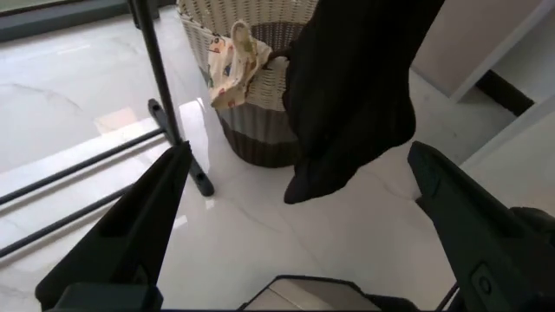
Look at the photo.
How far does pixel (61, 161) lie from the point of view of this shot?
35.1in.

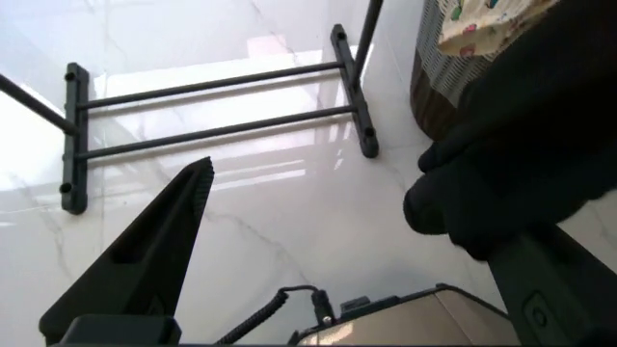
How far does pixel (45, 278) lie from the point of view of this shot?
27.5in.

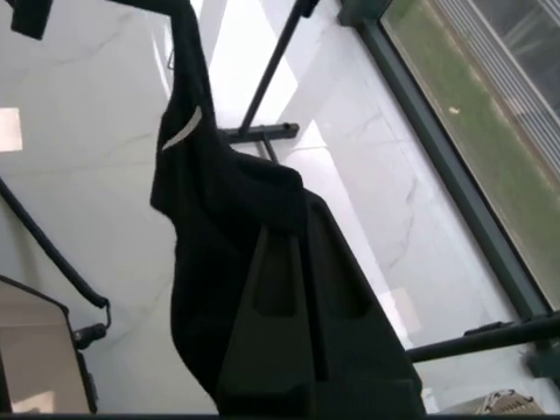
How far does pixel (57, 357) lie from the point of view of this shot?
21.4in.

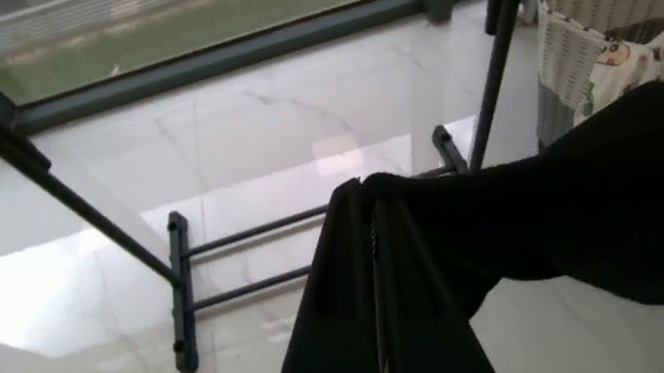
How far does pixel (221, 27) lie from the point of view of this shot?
53.8in.

